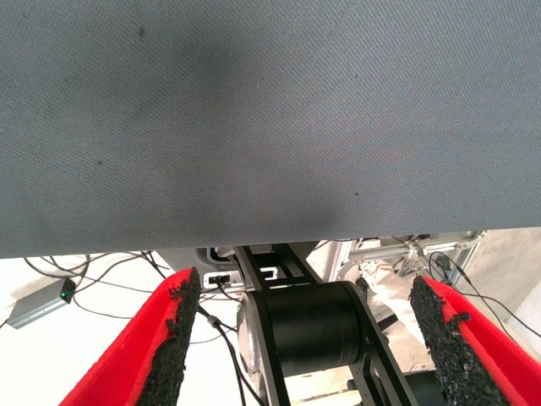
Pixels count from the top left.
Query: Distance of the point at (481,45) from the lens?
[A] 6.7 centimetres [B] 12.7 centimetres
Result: B
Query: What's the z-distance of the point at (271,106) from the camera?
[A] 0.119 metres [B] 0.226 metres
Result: A
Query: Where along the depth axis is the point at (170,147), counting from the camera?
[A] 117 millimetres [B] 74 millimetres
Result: A
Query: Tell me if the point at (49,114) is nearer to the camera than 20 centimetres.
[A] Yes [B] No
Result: A
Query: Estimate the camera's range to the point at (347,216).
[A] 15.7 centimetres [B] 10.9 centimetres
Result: A
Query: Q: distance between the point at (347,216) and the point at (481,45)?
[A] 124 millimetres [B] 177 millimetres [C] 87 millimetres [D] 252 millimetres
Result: C
